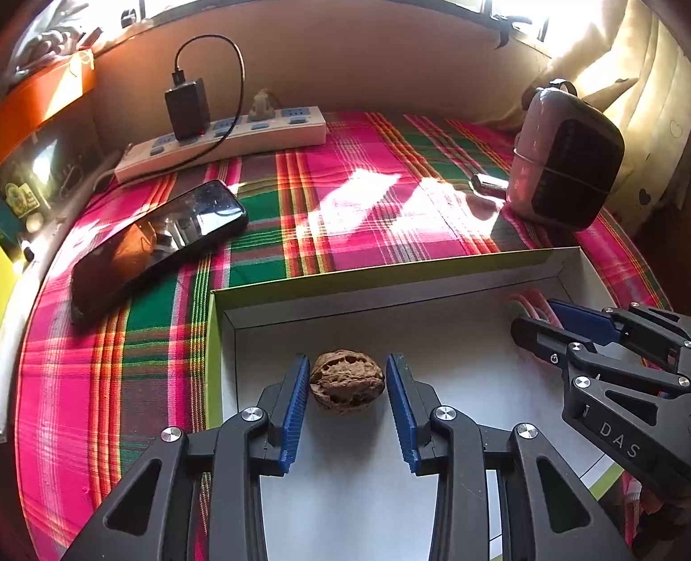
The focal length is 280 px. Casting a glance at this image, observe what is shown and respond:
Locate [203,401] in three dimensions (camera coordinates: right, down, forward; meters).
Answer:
(-0.072, 0.060, 0.116)

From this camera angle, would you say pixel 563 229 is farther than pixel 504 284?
Yes

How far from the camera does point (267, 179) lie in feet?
0.747

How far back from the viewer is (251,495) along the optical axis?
45 millimetres

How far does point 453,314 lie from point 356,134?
0.252 m

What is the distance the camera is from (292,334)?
139 mm

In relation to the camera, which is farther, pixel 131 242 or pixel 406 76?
pixel 406 76

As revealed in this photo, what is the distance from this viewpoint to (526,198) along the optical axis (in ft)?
0.641

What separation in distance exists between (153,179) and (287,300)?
25.2 centimetres

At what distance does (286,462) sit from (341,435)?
0.173 ft

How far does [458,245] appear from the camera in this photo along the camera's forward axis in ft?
0.620

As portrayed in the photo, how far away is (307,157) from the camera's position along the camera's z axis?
0.255 metres

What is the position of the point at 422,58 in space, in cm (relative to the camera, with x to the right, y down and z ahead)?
(12.0, -35.3, 31.9)

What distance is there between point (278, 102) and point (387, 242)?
1.082 feet

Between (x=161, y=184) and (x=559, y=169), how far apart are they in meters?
0.378

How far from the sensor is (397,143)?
29.3 centimetres

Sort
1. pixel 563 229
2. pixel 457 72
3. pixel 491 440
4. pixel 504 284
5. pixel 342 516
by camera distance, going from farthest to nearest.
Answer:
pixel 457 72
pixel 563 229
pixel 504 284
pixel 342 516
pixel 491 440

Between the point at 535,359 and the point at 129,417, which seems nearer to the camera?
the point at 129,417

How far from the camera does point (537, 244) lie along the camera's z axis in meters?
0.202

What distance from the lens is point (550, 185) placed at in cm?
17.6

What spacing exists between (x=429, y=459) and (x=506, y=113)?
56.6 cm

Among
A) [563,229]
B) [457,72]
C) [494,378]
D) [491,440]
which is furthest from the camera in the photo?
[457,72]

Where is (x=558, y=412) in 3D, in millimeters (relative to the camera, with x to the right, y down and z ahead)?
(127, 77, 113)
